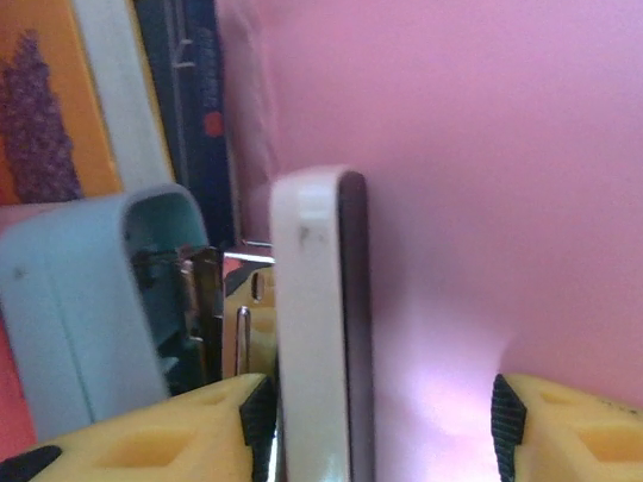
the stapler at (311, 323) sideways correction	0.5 inches left.
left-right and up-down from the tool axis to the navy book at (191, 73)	1.9 inches left and 2.1 inches up.
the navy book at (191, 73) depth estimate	4.7 inches.
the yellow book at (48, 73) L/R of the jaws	Left.
